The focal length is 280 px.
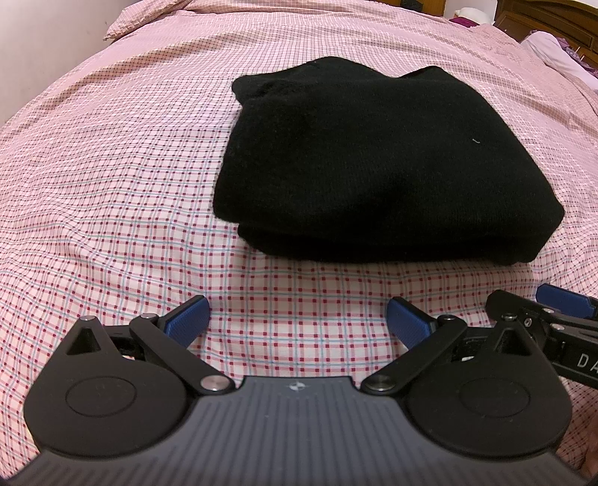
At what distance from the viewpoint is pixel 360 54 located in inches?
15.35

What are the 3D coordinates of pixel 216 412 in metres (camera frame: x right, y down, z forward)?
(-0.018, 0.038, 0.049)

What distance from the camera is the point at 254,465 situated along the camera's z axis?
1.44 inches

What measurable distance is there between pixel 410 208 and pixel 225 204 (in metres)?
0.079

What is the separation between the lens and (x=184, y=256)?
151 mm

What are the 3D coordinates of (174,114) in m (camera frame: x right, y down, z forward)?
(-0.120, -0.117, 0.237)

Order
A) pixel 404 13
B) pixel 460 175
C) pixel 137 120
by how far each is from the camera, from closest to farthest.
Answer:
pixel 460 175, pixel 137 120, pixel 404 13

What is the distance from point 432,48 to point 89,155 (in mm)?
688

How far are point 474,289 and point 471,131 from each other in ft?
0.325

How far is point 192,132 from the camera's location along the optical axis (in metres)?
0.216

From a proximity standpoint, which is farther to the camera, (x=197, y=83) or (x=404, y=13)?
(x=404, y=13)

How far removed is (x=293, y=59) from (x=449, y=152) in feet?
1.012

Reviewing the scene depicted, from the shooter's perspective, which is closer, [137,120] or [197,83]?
[137,120]

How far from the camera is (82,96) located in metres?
0.310

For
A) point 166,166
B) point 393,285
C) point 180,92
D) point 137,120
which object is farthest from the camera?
point 180,92

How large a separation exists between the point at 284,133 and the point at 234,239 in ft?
0.219

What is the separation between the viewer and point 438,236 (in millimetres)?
117

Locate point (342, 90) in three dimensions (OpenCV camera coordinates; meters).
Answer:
(0.025, -0.082, 0.144)

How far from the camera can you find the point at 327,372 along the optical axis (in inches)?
4.69

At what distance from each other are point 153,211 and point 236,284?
0.254 ft

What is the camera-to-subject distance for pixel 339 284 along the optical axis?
14.2 cm

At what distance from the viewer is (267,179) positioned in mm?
115

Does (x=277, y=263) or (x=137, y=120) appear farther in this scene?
(x=137, y=120)
